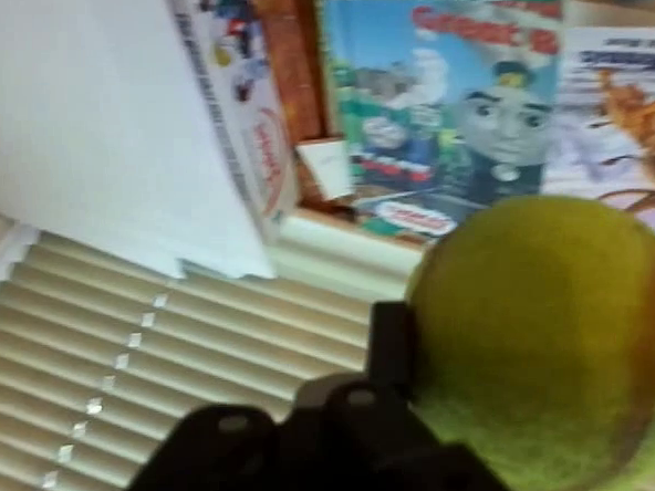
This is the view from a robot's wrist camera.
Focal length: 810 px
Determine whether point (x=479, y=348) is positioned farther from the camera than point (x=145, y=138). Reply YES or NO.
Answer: NO
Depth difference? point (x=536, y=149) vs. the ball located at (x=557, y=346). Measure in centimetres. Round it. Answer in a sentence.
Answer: Compared with the ball located at (x=557, y=346), point (x=536, y=149) is farther from the lens by 33cm.
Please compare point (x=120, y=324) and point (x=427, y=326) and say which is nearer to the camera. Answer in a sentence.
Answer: Of point (x=427, y=326) and point (x=120, y=324), the one nearer the lens is point (x=427, y=326).
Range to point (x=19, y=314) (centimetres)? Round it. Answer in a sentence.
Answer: The depth at point (x=19, y=314) is 68cm.
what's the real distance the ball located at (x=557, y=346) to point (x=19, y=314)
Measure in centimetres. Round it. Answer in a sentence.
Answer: The straight-line distance between the ball located at (x=557, y=346) and point (x=19, y=314) is 61cm.
